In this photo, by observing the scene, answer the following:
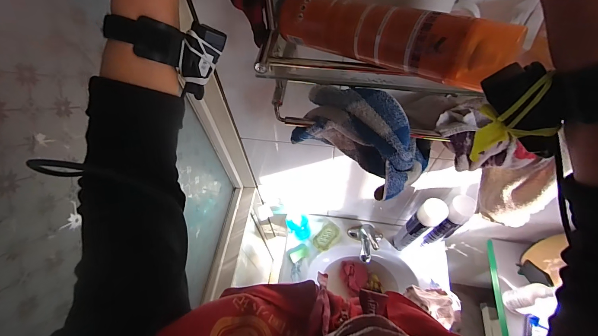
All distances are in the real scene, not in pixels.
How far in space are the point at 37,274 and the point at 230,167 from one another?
0.533 m

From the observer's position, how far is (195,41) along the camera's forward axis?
288 millimetres

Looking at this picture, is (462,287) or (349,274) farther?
(462,287)

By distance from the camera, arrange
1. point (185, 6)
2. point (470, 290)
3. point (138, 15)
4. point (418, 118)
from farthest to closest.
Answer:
point (470, 290) > point (418, 118) > point (185, 6) > point (138, 15)

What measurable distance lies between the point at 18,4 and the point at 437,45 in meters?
0.404

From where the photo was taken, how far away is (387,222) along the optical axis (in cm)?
104.4

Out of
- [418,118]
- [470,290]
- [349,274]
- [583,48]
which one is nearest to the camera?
[583,48]

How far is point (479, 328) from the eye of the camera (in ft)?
4.841

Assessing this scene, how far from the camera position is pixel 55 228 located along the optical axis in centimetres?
33.9

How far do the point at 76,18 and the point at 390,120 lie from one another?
41.9cm

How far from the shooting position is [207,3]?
471mm

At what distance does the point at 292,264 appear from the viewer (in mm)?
1029

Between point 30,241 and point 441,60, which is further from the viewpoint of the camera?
point 30,241

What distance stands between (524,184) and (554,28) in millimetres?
397

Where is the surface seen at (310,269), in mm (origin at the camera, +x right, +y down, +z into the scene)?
(41, 355, 1012)

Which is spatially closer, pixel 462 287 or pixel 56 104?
pixel 56 104

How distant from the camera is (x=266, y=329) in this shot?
24.9 cm

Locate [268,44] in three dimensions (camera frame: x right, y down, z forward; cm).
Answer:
(-4.0, -16.6, 39.0)

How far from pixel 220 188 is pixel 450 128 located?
1.957 ft

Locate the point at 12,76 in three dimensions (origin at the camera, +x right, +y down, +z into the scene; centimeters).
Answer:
(-27.8, -8.9, 28.2)

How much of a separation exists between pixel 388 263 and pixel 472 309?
2.854ft

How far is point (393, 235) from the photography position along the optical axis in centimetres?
102.8

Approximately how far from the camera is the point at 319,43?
0.367 meters
